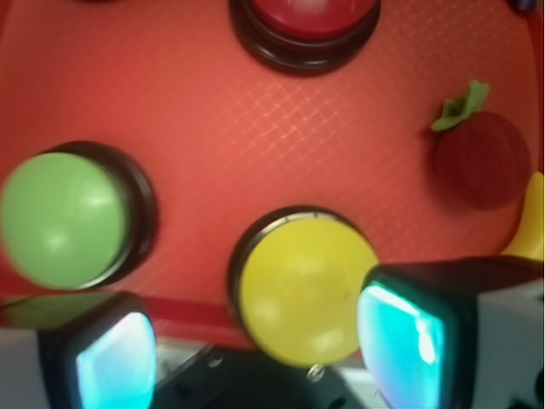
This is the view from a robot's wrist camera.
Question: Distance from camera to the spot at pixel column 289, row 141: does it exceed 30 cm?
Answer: no

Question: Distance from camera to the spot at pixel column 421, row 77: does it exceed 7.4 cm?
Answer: yes

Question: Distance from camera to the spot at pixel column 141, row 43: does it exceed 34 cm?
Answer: no

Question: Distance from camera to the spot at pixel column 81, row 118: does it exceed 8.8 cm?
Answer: yes

